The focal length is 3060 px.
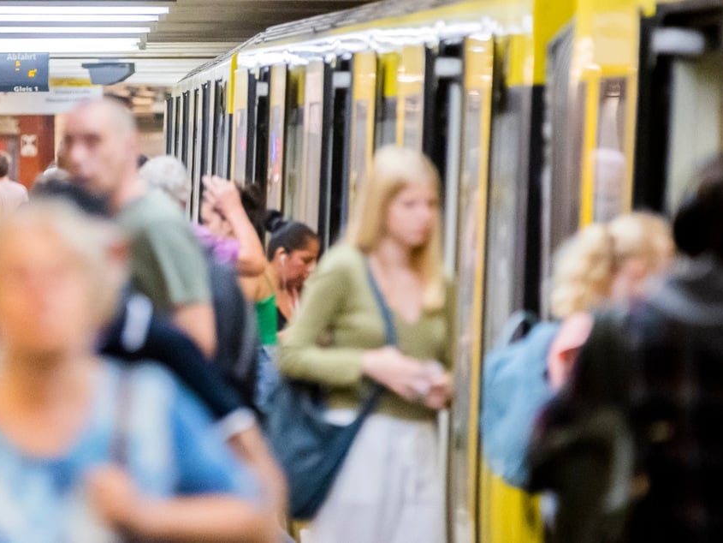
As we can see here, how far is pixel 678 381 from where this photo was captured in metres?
5.72

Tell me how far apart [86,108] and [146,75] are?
154 ft

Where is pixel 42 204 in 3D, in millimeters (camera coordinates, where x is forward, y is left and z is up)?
(4629, 482, 101)

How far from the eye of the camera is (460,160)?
40.6 feet

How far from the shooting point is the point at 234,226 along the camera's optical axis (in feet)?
38.9

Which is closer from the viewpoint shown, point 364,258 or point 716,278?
point 716,278

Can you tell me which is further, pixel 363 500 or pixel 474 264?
pixel 474 264

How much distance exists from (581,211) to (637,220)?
6.81 feet

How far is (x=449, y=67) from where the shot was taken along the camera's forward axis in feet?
41.6

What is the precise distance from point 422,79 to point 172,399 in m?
8.66

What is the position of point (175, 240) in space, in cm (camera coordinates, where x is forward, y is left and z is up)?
(727, 44, 7)

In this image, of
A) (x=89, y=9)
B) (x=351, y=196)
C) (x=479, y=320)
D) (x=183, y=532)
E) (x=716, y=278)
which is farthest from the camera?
(x=89, y=9)

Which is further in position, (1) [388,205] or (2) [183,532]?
(1) [388,205]

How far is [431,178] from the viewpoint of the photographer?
8586 mm

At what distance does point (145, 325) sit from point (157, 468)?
64 centimetres

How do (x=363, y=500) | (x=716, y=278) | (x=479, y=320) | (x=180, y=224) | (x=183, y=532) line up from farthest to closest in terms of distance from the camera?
(x=479, y=320), (x=363, y=500), (x=180, y=224), (x=716, y=278), (x=183, y=532)

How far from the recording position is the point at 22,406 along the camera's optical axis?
443cm

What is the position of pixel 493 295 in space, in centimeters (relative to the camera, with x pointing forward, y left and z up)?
(1166, -50, -9)

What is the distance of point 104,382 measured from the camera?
14.7 ft

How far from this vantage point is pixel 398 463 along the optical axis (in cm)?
857

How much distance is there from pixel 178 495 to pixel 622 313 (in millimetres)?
1615

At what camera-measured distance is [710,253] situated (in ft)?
19.1

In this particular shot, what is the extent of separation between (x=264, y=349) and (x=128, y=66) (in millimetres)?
37494
